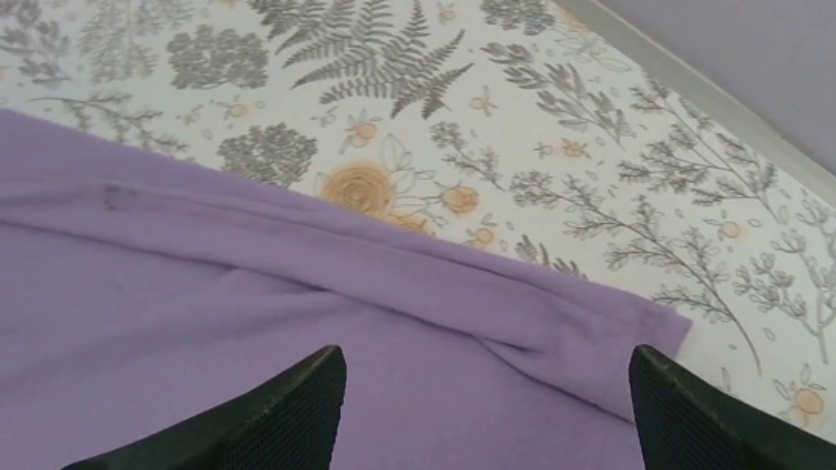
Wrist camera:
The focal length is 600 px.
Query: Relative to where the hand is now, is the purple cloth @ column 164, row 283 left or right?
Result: Left
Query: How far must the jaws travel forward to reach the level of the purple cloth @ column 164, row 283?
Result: 4.6in
